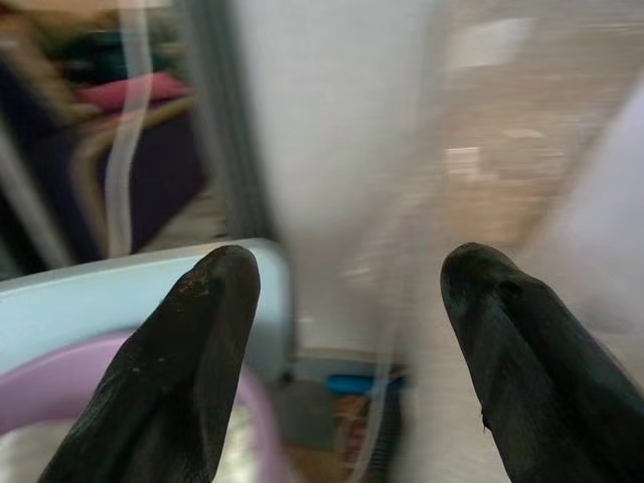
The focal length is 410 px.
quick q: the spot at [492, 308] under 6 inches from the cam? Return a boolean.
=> True
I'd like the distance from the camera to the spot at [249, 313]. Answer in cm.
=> 9.6 centimeters
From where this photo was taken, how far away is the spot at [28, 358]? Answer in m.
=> 0.435 meters
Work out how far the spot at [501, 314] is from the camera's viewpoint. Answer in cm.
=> 7.2 centimeters
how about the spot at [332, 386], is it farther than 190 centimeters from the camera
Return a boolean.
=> False
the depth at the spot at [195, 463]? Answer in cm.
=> 6.5 centimeters
